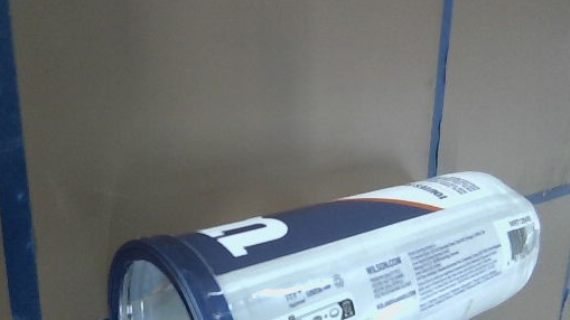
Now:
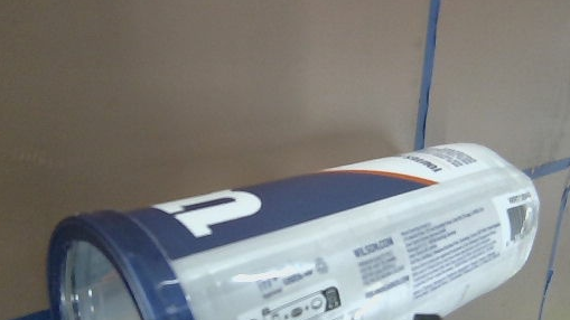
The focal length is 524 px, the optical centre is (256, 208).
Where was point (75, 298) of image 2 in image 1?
[130, 309]
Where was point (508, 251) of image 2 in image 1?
[510, 269]
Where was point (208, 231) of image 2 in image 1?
[245, 251]
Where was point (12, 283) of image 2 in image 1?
[81, 295]
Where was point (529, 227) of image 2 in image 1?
[529, 248]
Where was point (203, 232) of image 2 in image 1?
[240, 252]
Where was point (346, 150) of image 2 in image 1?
[363, 179]
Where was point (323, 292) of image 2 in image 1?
[339, 303]
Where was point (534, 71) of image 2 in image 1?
[542, 100]
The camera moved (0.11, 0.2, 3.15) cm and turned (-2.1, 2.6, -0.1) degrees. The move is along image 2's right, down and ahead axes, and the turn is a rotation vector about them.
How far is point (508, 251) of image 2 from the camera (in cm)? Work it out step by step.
Same point in image 1: (510, 269)
Lens distortion: small
Corrected for the turn = (510, 269) rotated by (2.1, -2.6, 0.1) degrees = (480, 249)
Shift in x = 480 - 508 = -28 px
Pixels from centre = 480 - 256 = 224 px
Depth = (focal length * move right - pixels from centre * move ahead) / shift = (524 * 0.11 - 224 * 3.15) / (-28) = (57.64 - 705.6) / (-28) = -647.96 / (-28) = 23.1 cm
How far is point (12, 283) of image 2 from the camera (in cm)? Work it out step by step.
Same point in image 1: (81, 295)
Lens distortion: small
Corrected for the turn = (81, 295) rotated by (2.1, -2.6, 0.1) degrees = (55, 276)
Shift in x = 55 - 12 = 43 px
Pixels from centre = 55 - 256 = -201 px
Depth = (focal length * move right - pixels from centre * move ahead) / shift = (524 * 0.11 - (-201) * 3.15) / 43 = (57.64 - (-633.15)) / 43 = 690.79 / 43 = 16.1 cm
